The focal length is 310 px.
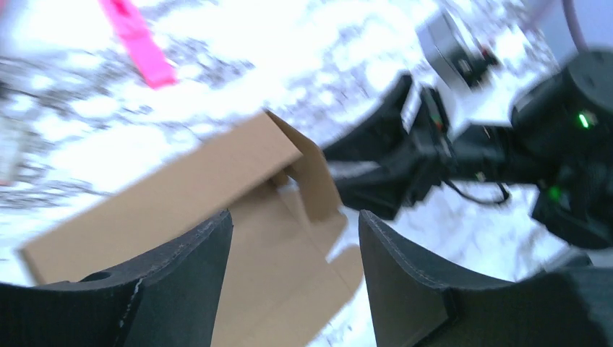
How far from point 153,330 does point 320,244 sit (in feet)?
0.889

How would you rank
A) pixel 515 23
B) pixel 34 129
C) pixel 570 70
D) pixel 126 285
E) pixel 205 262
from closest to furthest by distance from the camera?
1. pixel 126 285
2. pixel 205 262
3. pixel 570 70
4. pixel 34 129
5. pixel 515 23

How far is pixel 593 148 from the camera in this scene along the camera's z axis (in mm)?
215

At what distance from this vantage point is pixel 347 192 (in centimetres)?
28.5

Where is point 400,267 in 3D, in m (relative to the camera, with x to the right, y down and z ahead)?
(0.024, 0.024, 0.083)

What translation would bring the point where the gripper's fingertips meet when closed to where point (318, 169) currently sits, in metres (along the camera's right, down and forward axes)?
(0.015, -0.025, 0.111)

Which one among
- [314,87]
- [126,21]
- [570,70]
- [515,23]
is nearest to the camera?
[570,70]

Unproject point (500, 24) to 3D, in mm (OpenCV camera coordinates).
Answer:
(329, -263, 532)

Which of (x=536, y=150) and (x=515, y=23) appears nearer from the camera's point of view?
(x=536, y=150)

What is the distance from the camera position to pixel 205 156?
9.00 inches

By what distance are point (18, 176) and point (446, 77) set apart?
34.4cm

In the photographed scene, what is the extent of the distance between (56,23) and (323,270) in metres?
0.355

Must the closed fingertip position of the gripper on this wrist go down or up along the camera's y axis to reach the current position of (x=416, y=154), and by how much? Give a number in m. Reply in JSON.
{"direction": "up", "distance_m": 0.035}

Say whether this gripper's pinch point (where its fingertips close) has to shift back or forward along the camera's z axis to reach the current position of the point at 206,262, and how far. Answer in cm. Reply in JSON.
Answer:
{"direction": "back", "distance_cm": 4.0}

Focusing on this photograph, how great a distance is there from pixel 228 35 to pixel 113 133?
16.2 centimetres

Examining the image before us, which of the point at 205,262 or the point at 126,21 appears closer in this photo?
the point at 205,262

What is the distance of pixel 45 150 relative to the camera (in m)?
0.268

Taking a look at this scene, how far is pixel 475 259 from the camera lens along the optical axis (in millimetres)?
405

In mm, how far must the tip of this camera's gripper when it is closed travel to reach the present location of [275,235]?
180

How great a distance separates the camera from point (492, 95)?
1.595ft

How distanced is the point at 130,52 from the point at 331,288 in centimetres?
31.5

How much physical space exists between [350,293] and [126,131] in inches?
11.00

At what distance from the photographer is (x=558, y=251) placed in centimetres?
46.3

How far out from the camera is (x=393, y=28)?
44.2 cm

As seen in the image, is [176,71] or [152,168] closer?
[152,168]

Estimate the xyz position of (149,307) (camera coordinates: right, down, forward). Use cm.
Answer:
(-3.6, 3.0, 7.0)

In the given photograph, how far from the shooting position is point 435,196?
0.405 metres
